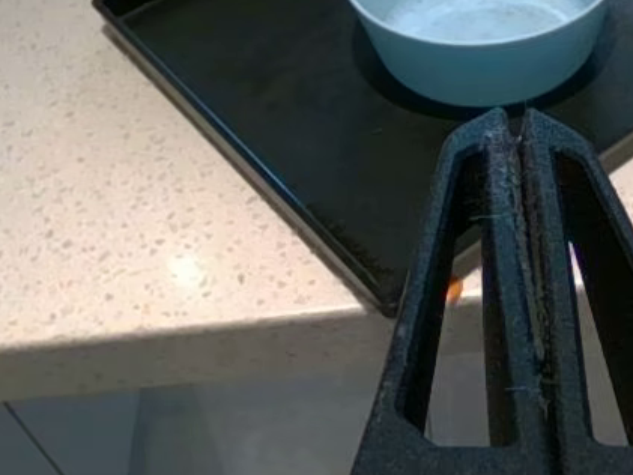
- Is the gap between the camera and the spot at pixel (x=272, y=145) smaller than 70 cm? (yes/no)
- yes
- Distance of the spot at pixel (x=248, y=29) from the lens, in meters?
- ~0.455 m
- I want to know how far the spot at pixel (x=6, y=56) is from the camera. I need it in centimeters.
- ~47.4 cm
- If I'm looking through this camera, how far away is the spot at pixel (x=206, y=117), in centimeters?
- ~40.6 cm
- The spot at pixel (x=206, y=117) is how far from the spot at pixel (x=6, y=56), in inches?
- ~4.9 in
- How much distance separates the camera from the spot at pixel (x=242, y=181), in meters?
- ~0.401 m
